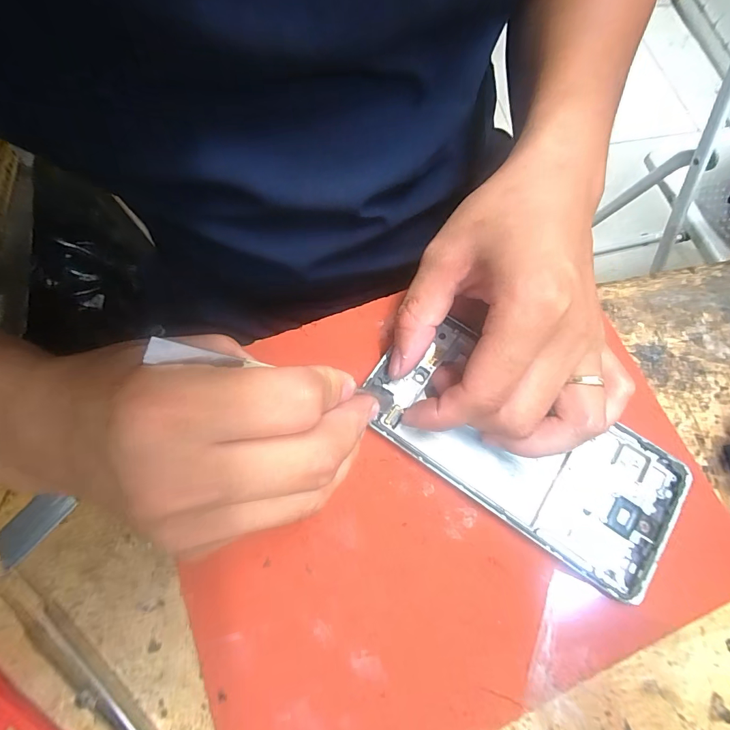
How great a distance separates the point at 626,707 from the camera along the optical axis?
17.0cm

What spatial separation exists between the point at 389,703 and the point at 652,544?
138 mm

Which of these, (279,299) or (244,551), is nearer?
(244,551)

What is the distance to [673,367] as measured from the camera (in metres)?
0.22

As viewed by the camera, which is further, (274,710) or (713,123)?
(713,123)

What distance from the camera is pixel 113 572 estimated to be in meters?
0.19

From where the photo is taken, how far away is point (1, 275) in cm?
42.7

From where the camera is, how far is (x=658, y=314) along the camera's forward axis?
230 millimetres

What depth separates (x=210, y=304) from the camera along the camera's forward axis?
34.9 centimetres

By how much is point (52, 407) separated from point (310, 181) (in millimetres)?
186

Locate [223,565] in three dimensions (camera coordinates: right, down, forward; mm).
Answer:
(-65, 92, 184)

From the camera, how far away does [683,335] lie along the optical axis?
22.7cm

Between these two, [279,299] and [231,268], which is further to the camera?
[279,299]

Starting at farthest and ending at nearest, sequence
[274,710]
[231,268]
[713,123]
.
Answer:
[713,123] > [231,268] > [274,710]

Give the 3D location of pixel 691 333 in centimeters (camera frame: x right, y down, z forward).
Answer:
(19.3, -1.9, 22.8)

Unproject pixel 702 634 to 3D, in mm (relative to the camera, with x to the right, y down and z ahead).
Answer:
(157, 125, 179)

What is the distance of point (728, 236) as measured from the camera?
2.002ft

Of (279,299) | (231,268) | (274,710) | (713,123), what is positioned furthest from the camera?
(713,123)

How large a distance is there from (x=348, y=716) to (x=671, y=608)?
15.4 centimetres

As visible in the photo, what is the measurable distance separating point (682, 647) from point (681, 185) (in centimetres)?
66.8

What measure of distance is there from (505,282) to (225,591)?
18.3 centimetres

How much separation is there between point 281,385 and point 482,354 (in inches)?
3.30

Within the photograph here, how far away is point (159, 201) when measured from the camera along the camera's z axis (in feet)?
0.83
